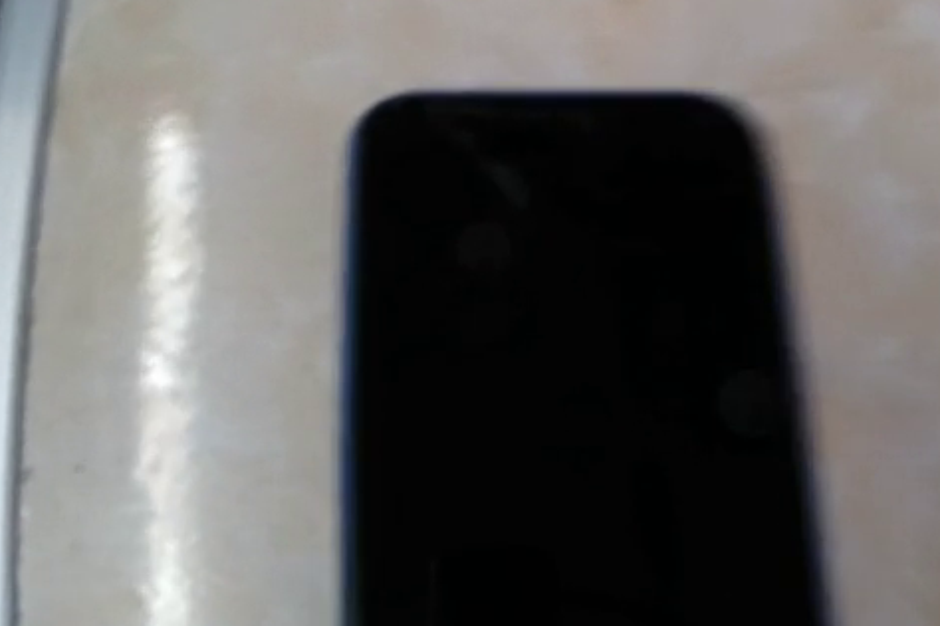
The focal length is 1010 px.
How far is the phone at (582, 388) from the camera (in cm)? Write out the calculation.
Real size ≈ 6.9 cm
Opposite edges: (348, 388), (796, 388)
Size in pixels = 796 - 348 = 448 px
Depth = focal length * real size / size in pixels = 1010 * 6.9 / 448 = 15.6 cm
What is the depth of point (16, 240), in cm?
15.7
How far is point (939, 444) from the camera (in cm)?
16.5
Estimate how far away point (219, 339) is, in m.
0.156
